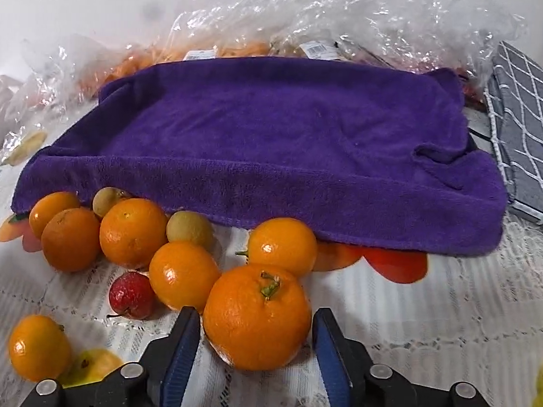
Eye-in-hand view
Q1. Turn this photo 90° to the right: does the small red fruit @ (131, 295) end up below or above the orange @ (256, 319)?
(A) above
(B) below
A1. A

Q2. For someone behind the camera facing the same way, is the small red fruit @ (131, 295) on their right-hand side?
(A) yes
(B) no
A2. B

Q3. False or true: the orange @ (256, 319) is not larger than the small red fruit @ (131, 295) in real life?
(A) false
(B) true
A3. A

